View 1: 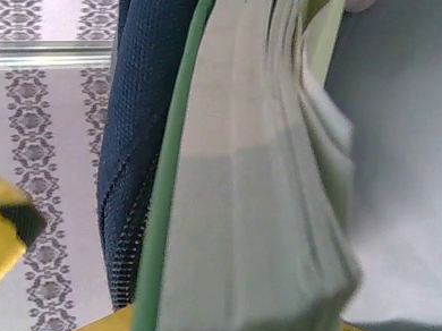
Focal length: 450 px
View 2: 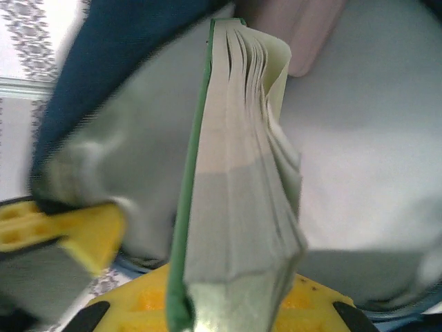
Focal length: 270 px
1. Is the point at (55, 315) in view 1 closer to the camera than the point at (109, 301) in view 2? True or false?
false
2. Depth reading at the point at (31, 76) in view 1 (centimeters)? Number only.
81.5
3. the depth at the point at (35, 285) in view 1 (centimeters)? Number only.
74.3
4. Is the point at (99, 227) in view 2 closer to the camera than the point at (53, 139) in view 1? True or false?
true
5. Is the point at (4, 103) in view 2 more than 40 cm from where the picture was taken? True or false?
true
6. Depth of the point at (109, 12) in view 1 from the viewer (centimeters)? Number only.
75.1
